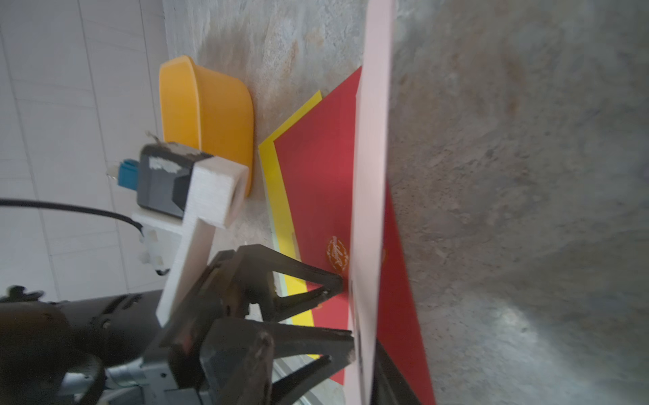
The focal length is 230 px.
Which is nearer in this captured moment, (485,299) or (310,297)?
(485,299)

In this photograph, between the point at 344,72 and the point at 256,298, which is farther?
the point at 256,298

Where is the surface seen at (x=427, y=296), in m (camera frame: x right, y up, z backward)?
(0.068, -0.046, -0.136)

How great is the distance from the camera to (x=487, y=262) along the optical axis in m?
0.11

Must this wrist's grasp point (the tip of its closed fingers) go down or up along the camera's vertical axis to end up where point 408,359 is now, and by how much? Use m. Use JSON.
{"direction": "down", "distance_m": 0.038}

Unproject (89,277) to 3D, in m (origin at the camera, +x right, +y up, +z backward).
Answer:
(-0.615, -0.160, -0.619)

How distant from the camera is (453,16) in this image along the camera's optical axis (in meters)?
0.11

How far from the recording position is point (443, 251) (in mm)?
126

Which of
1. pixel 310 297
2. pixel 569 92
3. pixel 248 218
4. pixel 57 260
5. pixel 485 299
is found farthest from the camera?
pixel 57 260

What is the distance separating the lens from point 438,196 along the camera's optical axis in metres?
0.12

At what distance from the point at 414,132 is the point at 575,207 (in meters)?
0.07

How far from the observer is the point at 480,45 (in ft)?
0.34

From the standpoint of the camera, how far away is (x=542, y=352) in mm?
99

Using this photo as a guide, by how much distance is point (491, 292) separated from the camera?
4.35 inches

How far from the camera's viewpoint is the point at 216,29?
0.33 meters

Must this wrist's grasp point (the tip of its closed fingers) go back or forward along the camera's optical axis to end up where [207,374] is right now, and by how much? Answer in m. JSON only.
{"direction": "forward", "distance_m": 0.024}

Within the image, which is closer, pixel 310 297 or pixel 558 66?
pixel 558 66

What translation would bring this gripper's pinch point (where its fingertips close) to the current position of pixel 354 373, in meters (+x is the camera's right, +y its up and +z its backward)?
(0.025, -0.044, -0.049)

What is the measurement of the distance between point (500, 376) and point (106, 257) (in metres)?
0.85

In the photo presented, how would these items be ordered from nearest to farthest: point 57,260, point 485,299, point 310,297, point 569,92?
1. point 569,92
2. point 485,299
3. point 310,297
4. point 57,260

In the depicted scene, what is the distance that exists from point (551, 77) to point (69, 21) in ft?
2.97

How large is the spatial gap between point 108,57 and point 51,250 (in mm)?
484

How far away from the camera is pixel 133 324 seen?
0.492 feet

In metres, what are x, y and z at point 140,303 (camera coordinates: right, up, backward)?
(-0.124, -0.060, -0.162)

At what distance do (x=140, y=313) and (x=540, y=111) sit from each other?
0.791 feet

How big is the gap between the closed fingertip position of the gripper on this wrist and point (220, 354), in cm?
5.5

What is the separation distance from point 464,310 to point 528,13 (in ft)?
0.41
